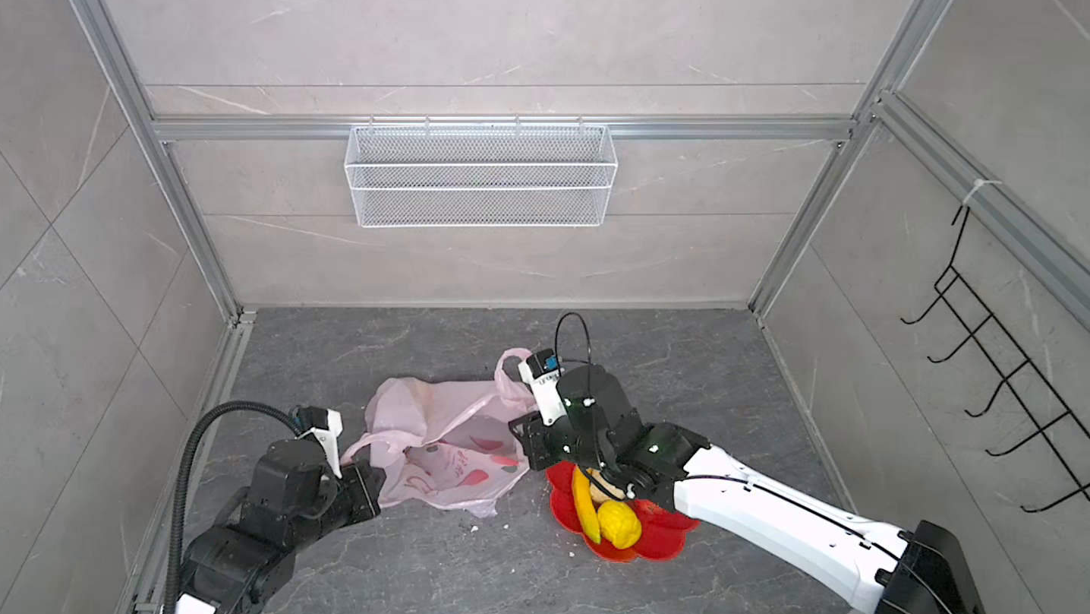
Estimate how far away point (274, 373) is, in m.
1.116
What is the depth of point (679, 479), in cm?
54.2
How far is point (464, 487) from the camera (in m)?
0.858
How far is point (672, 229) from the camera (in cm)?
111.6
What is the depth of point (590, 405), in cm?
58.7
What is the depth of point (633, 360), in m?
1.146
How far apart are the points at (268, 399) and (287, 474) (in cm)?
60.5
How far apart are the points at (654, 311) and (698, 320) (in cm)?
9.7
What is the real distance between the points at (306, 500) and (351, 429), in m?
0.483
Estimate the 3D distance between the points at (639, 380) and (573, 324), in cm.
19.1
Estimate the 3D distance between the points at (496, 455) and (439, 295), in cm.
51.9
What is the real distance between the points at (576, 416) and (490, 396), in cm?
24.0
